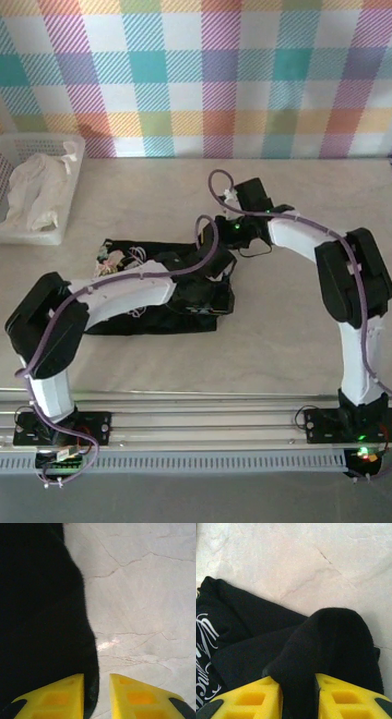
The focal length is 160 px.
Prompt: Based on this photo, what's the distance between the shirt near (330, 641) and the spot at pixel (233, 568) (centimeters)?
Response: 20.6 cm.

Prompt: How far into the scene is the shirt near (330, 641), counting from the camera (centimeters)?
Response: 11.0 cm.

Prompt: The spot at pixel (258, 693) or the spot at pixel (249, 660): which one is farther away from the camera?
Response: The spot at pixel (249, 660).

